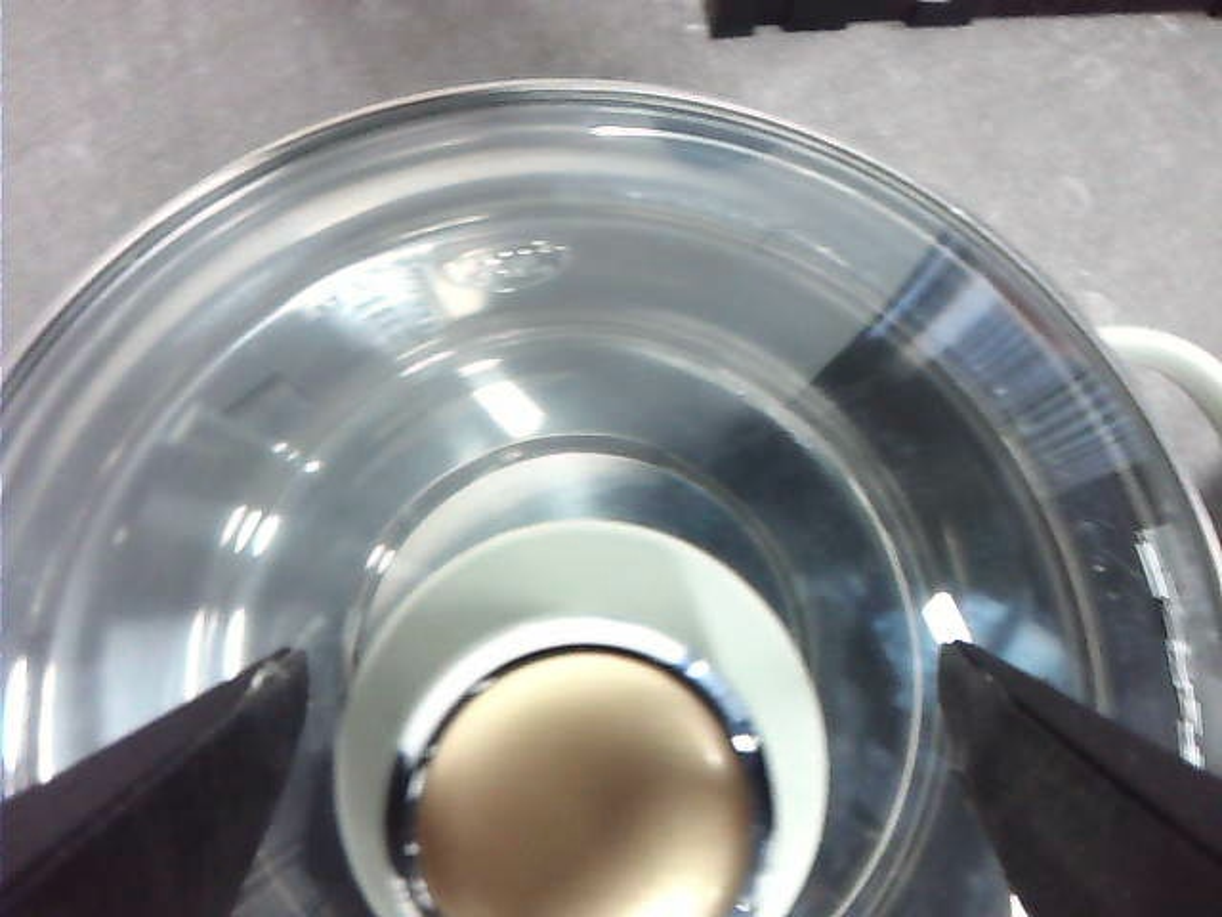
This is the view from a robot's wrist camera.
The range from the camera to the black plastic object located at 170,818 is 81 millimetres.
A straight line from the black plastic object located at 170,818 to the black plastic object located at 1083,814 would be 87 millimetres long.
